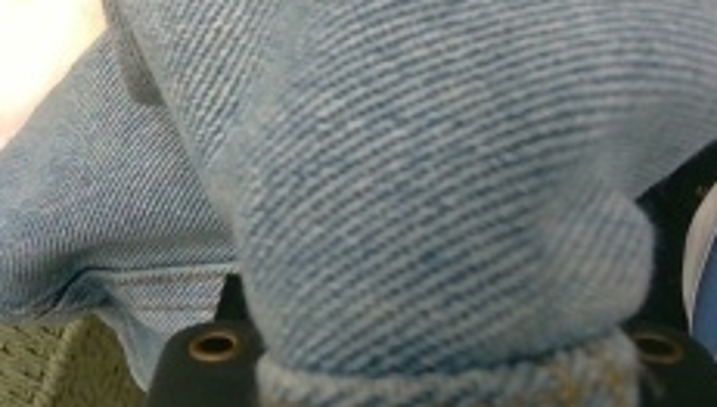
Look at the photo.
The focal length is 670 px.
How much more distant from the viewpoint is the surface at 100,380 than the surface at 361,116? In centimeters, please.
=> About 30.2 cm.
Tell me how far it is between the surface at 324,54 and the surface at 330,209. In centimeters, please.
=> About 1.5 cm.
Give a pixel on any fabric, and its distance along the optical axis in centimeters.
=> 426,132, 6.0 cm
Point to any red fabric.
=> No red fabric in view, so I can't say.
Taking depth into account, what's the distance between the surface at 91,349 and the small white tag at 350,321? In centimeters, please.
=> This image doesn't seem to have a small white tag in it.
